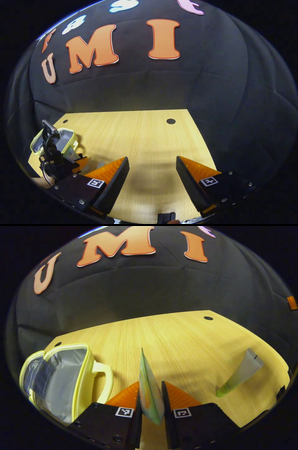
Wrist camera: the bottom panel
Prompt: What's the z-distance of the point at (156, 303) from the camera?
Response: 0.507 metres

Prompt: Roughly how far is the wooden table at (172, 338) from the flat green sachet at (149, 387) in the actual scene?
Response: 0.259 metres

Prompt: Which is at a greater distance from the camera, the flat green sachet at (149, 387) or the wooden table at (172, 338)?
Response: the wooden table

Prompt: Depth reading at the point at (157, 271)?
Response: 0.382 metres

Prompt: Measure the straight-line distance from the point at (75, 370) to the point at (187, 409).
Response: 0.312 metres

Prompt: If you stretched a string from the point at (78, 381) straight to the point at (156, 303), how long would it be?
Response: 0.512 metres

